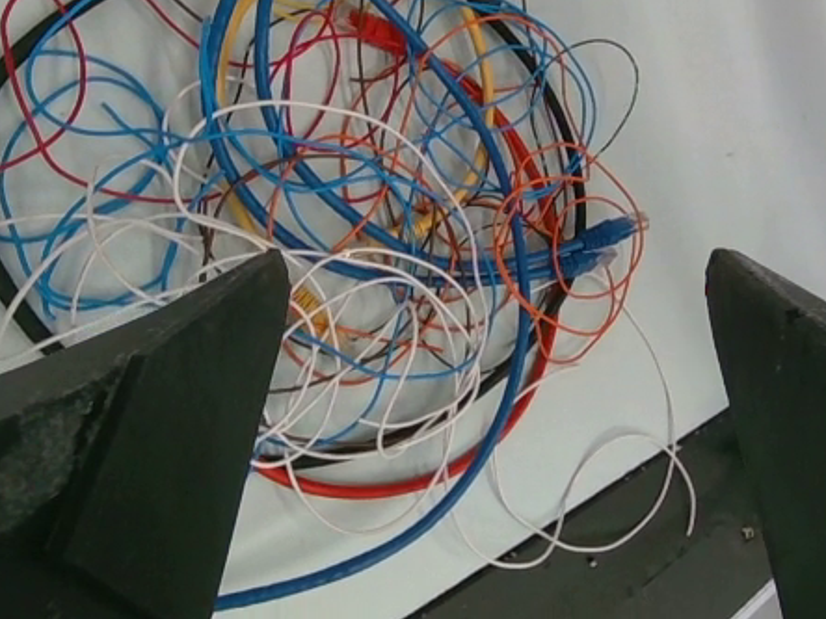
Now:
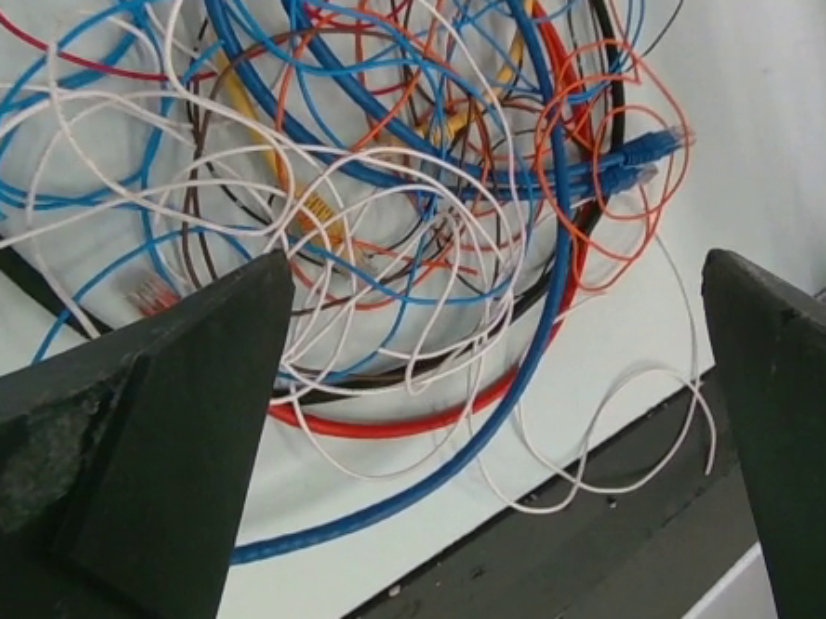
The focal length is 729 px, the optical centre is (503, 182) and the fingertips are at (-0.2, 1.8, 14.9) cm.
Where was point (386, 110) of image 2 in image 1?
[361, 216]
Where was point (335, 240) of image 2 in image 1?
[321, 327]
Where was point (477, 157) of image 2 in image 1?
[447, 248]
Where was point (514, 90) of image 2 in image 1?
[481, 190]
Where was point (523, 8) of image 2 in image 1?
[484, 120]
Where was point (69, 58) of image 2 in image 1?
[105, 191]
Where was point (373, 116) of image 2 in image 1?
[350, 222]
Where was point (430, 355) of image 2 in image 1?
[407, 424]
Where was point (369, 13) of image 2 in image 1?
[347, 139]
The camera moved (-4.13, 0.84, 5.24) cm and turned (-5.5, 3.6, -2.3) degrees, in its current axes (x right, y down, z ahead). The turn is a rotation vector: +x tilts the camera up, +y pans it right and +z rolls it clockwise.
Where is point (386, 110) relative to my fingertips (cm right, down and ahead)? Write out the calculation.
Same point in image 1: (361, 216)
Lens distortion: small
With the camera's turn undone = (361, 216) rotated by (5.5, -3.6, 2.3) degrees = (313, 139)
Parallax in x = 313 - 386 = -73 px
Pixels from centre = 313 - 503 = -190 px
Depth = (focal length * move right - pixels from centre * move ahead) / parallax = (729 * (-4.13) - (-190) * 5.24) / (-73) = (-3010.77 - (-995.6)) / (-73) = -2015.17 / (-73) = 27.6 cm
Right of the camera = (x - centre x) * depth / focal length = (386 - 503) * 27.6 / 729 = -4.4 cm
Down from the camera = (y - centre y) * depth / focal length = (110 - 182) * 27.6 / 729 = -2.7 cm
Offset = (right, down, depth) - fingertips = (-4.4, -2.7, 27.6) - (-0.2, 1.8, 14.9) = (-4.2, -4.5, 12.7) cm
Would closing now pinch that exact spot? no
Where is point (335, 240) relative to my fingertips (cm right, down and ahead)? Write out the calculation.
Same point in image 1: (321, 327)
Lens distortion: small
With the camera's turn undone = (321, 327) rotated by (5.5, -3.6, 2.3) degrees = (270, 249)
Parallax in x = 270 - 335 = -65 px
Pixels from centre = 270 - 503 = -233 px
Depth = (focal length * move right - pixels from centre * move ahead) / parallax = (729 * (-4.13) - (-233) * 5.24) / (-65) = (-3010.77 - (-1220.92)) / (-65) = -1789.85 / (-65) = 27.5 cm
Right of the camera = (x - centre x) * depth / focal length = (335 - 503) * 27.5 / 729 = -6.3 cm
Down from the camera = (y - centre y) * depth / focal length = (240 - 182) * 27.5 / 729 = 2.2 cm
Offset = (right, down, depth) - fingertips = (-6.3, 2.2, 27.5) - (-0.2, 1.8, 14.9) = (-6.1, 0.4, 12.6) cm
Would closing now pinch that exact spot? no
